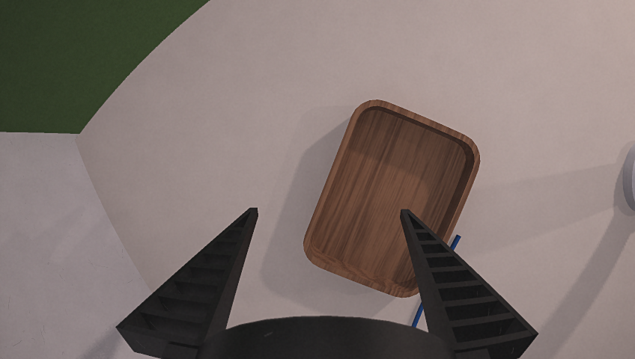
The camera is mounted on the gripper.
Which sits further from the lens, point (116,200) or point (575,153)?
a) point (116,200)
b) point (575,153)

a

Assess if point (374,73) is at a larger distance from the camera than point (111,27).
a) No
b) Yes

a

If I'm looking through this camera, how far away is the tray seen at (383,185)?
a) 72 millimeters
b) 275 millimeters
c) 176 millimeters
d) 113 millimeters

b

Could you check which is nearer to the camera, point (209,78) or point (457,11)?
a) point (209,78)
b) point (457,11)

b

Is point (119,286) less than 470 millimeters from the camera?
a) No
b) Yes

b

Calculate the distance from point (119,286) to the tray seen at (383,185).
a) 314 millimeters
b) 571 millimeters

a

